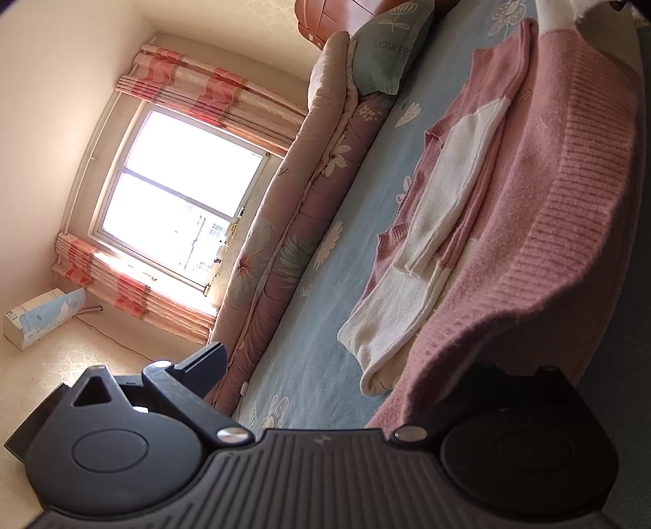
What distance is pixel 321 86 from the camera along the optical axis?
867 mm

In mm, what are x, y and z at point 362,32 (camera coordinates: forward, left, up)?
(784, -138, 824)

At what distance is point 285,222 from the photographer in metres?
0.94

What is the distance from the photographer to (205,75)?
2.03 m

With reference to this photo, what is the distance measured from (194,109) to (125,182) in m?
0.98

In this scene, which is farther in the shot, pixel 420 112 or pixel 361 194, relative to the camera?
pixel 361 194

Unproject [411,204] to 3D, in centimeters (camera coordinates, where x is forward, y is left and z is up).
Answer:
(41.9, -12.9, 10.1)

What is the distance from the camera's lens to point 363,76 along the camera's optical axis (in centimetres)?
79.6

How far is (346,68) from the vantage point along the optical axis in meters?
0.84

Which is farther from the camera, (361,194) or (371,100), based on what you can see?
(371,100)

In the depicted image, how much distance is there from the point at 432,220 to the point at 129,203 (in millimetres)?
2903

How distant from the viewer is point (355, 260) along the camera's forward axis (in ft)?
1.83

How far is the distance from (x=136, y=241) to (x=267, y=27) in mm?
2171

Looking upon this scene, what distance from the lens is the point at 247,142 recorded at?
7.659 feet

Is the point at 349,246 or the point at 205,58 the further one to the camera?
the point at 205,58

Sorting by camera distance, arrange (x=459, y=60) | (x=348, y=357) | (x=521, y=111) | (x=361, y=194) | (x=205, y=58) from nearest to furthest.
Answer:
(x=521, y=111)
(x=348, y=357)
(x=459, y=60)
(x=361, y=194)
(x=205, y=58)

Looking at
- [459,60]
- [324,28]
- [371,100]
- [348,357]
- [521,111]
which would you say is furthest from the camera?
[324,28]

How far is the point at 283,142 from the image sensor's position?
223.7 cm

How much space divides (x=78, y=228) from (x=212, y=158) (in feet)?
5.14

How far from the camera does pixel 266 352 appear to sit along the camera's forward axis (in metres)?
0.96

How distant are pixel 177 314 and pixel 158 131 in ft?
5.51

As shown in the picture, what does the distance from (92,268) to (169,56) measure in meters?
2.06

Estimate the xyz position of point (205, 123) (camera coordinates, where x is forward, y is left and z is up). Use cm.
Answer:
(212.8, 95.2, 122.5)
